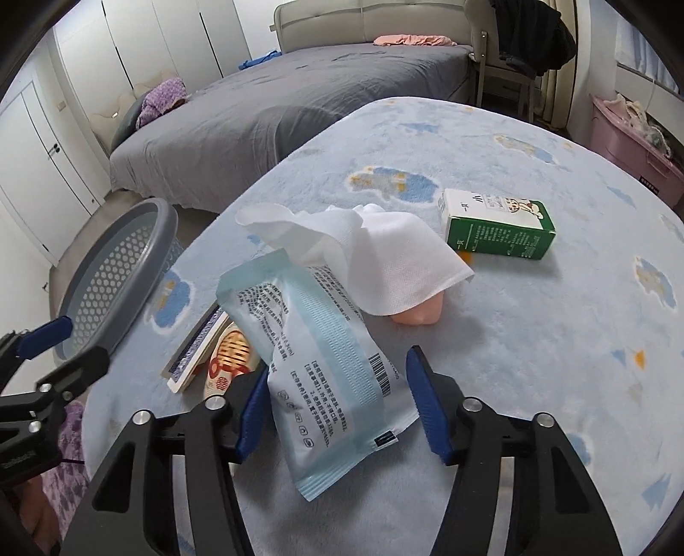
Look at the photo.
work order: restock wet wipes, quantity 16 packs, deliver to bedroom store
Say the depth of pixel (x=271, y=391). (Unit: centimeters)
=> 9.6 cm
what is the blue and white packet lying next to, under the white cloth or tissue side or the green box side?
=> the packet is lying next to the white cloth or tissue.
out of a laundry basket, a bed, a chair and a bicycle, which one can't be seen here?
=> bicycle
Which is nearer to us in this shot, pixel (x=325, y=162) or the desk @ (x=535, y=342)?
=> The desk @ (x=535, y=342)
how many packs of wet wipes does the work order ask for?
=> 16 packs
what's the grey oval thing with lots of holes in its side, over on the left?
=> it's a plastic laundry basket.
